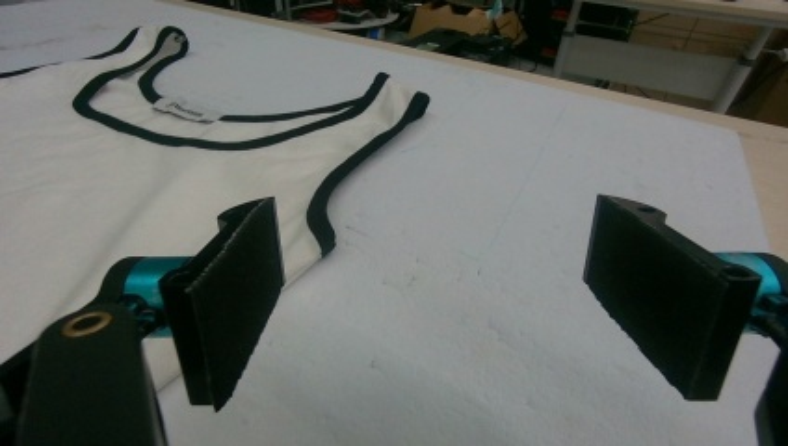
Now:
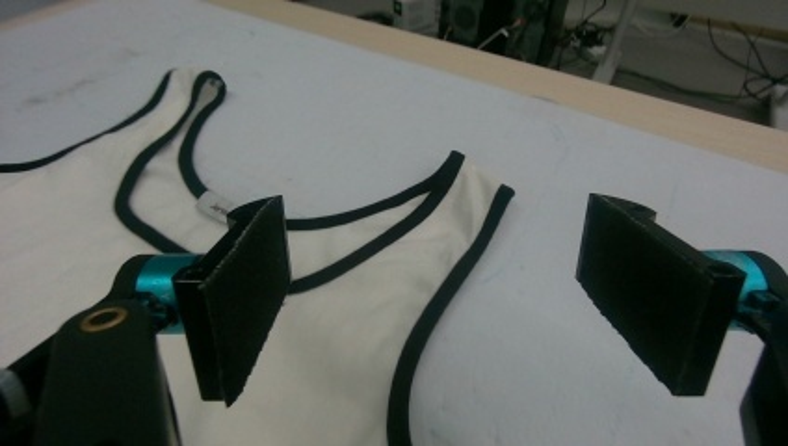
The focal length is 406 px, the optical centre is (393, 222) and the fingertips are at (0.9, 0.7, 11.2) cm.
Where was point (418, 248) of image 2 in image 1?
[346, 129]
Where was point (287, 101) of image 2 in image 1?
[242, 57]
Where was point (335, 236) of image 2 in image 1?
[276, 124]
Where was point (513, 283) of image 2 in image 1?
[426, 153]
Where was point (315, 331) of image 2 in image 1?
[250, 169]
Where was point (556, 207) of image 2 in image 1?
[466, 115]
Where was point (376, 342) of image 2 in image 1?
[303, 174]
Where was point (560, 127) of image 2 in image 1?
[474, 79]
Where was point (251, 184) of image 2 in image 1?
[205, 100]
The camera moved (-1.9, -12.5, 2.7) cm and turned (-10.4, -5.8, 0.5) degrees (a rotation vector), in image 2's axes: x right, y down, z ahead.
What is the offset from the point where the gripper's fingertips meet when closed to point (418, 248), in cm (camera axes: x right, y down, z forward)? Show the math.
Same point in image 1: (346, 129)
Lens distortion: small
With the camera's turn undone = (346, 129) rotated by (10.4, 5.8, -0.5) degrees = (385, 48)
Parallax in y = 48 - 248 = -200 px
Pixels from centre = 48 - 222 = -174 px
Depth = (focal length * move down - pixels from centre * move ahead) / parallax = (406 * (-12.5) - (-174) * 2.7) / (-200) = (-5075 - (-469.8)) / (-200) = -4605.2 / (-200) = 23.0 cm
Right of the camera = (x - centre x) * depth / focal length = (418 - 393) * 23.0 / 406 = 1.4 cm
Down from the camera = (y - centre y) * depth / focal length = (248 - 222) * 23.0 / 406 = 1.5 cm
Offset = (right, down, depth) - fingertips = (1.4, 1.5, 23.0) - (0.9, 0.7, 11.2) = (0.5, 0.8, 11.8) cm
Between the fingers? no
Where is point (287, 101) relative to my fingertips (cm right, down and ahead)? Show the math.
Same point in image 1: (242, 57)
Lens distortion: small
With the camera's turn undone = (242, 57) rotated by (10.4, 5.8, -0.5) degrees = (274, -28)
Parallax in y = -28 - 101 = -129 px
Pixels from centre = -28 - 222 = -250 px
Depth = (focal length * move down - pixels from centre * move ahead) / parallax = (406 * (-12.5) - (-250) * 2.7) / (-129) = (-5075 - (-675)) / (-129) = -4400 / (-129) = 34.1 cm
Right of the camera = (x - centre x) * depth / focal length = (287 - 393) * 34.1 / 406 = -8.9 cm
Down from the camera = (y - centre y) * depth / focal length = (101 - 222) * 34.1 / 406 = -10.2 cm
Offset = (right, down, depth) - fingertips = (-8.9, -10.2, 34.1) - (0.9, 0.7, 11.2) = (-9.8, -10.9, 22.9) cm
Between the fingers? no
